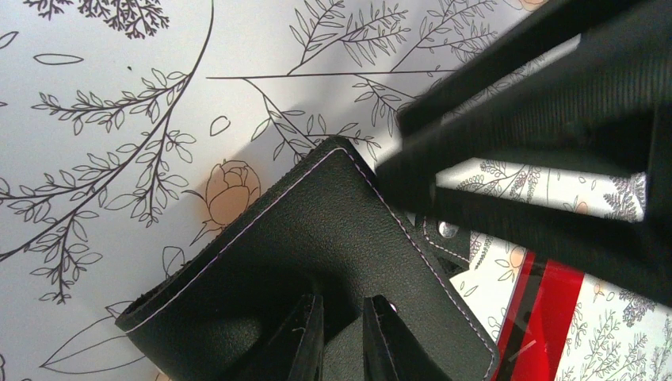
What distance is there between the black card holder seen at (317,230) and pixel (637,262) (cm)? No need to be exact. ~7 cm.
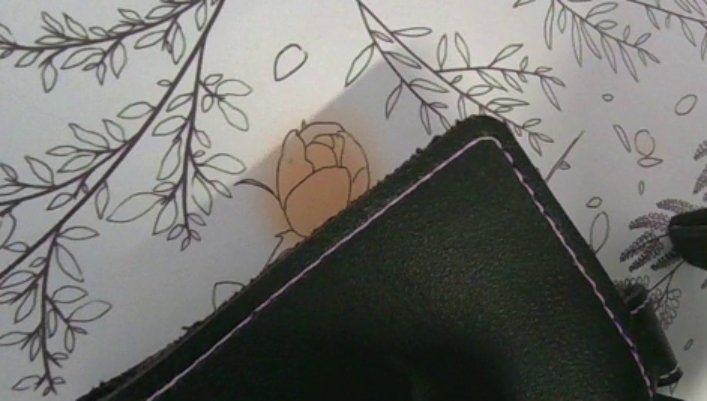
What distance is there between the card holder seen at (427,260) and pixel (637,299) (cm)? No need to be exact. ~5 cm.
